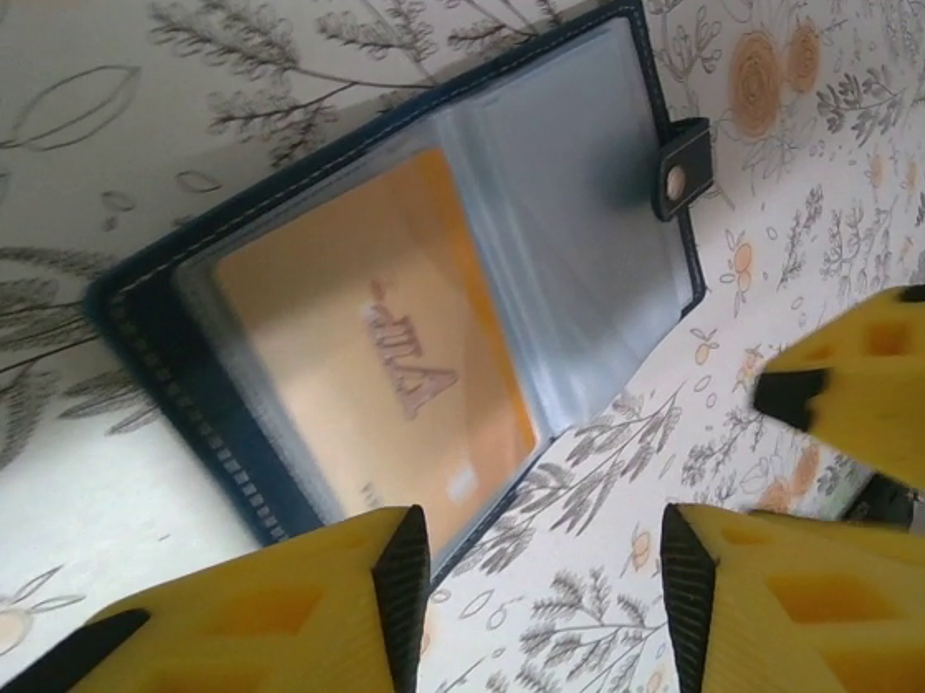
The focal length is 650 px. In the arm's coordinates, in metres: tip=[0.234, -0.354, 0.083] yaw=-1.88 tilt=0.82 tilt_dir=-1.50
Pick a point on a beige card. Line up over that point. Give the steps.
Beige card: pixel (361, 303)
Going straight down, the gripper lands at: (359, 435)
Gap right in the picture ≈ 0.003 m
Gap up in the picture ≈ 0.028 m
Picture right, in the arm's axes = (cos(yaw), sin(yaw)) = (cos(-1.88), sin(-1.88)) = (-0.304, -0.953)
Picture up, in the arm's axes = (-sin(yaw), cos(yaw)) = (0.953, -0.304)
Move = gap right × picture right + gap up × picture up = 0.003 × (-0.304, -0.953) + 0.028 × (0.953, -0.304) = (0.026, -0.011) m
Target = tip + move = (0.234, -0.354) + (0.026, -0.011) = (0.260, -0.365) m
Length of the move = √(0.026² + (-0.011)²) = 0.028 m
Lined up to begin with (within 0.02 m)? 0.028 ≥ 0.02, so no
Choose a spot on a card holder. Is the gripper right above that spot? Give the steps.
Card holder: pixel (550, 138)
Going straight down, the gripper lands at: (359, 435)
Gap right in the picture ≈ 0.059 m
Gap up in the picture ≈ 0.062 m
Picture right, in the arm's axes = (cos(yaw), sin(yaw)) = (cos(-1.88), sin(-1.88)) = (-0.304, -0.953)
Picture up, in the arm's axes = (-sin(yaw), cos(yaw)) = (0.953, -0.304)
Move = gap right × picture right + gap up × picture up = 0.059 × (-0.304, -0.953) + 0.062 × (0.953, -0.304) = (0.041, -0.075) m
Target = tip + move = (0.234, -0.354) + (0.041, -0.075) = (0.275, -0.429) m
Length of the move = √(0.041² + (-0.075)²) = 0.085 m
Lined up (within 0.02 m)? 0.085 ≥ 0.02, so no
